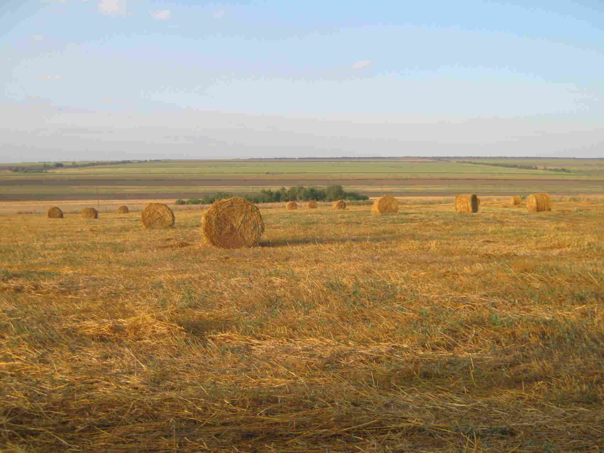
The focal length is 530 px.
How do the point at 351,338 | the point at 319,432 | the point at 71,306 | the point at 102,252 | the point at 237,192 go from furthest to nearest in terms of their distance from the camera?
the point at 237,192 > the point at 102,252 > the point at 71,306 > the point at 351,338 > the point at 319,432

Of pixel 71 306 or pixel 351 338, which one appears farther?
pixel 71 306

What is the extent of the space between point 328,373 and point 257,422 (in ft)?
3.74

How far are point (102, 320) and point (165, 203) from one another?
177 feet

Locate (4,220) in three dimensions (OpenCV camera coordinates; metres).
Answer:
(-18.25, -0.36, 32.47)

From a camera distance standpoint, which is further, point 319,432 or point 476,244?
point 476,244

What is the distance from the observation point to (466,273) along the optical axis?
9.23m

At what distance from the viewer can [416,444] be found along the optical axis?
368 centimetres

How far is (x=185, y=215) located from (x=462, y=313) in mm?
28329

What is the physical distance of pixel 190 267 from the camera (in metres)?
11.2

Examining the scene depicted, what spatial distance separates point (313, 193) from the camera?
59875 millimetres

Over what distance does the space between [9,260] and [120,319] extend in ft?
25.5

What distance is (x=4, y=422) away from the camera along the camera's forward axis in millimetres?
3955

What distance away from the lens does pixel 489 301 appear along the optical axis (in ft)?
23.6

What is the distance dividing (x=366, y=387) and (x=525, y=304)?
3.53m

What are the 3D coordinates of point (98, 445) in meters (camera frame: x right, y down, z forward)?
(-1.43, 1.54, 3.71)

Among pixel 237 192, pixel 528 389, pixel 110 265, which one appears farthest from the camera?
pixel 237 192

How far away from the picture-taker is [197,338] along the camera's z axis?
5977mm

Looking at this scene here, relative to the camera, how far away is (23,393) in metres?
4.50

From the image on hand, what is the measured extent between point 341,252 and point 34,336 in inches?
317

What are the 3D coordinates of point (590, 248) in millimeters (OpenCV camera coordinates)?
(6967, 542, 12742)

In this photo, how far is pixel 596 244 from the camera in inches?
527
